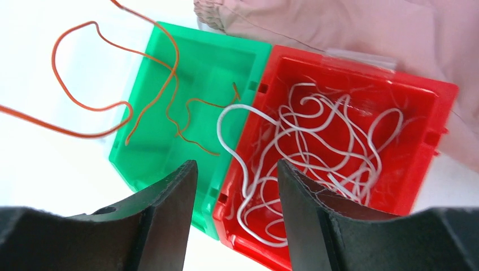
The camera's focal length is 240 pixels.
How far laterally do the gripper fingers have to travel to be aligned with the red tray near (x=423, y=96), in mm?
121 millimeters to the right
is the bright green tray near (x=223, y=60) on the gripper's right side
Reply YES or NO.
NO
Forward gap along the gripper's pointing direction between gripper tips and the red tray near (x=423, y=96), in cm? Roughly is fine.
Roughly 4 centimeters
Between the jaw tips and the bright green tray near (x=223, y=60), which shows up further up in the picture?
The bright green tray near (x=223, y=60)
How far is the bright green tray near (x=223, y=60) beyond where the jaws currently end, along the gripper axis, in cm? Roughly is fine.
Roughly 12 centimeters
